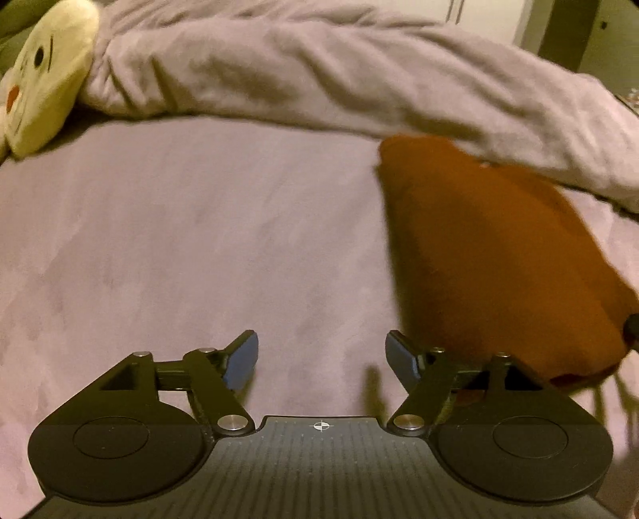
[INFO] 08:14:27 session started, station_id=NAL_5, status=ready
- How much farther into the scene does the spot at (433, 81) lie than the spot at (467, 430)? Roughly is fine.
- about 256 mm
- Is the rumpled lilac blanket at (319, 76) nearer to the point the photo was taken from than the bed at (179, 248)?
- no
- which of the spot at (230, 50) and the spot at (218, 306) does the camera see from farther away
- the spot at (230, 50)
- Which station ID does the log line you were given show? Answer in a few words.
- NAL_5
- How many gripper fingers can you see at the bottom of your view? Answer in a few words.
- Two fingers
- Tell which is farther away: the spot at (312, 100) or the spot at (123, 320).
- the spot at (312, 100)
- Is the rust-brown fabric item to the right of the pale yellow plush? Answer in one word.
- Yes
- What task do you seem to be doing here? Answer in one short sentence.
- I seem to be tidying a bed, perhaps about to handle the brown fabric item lying on it.
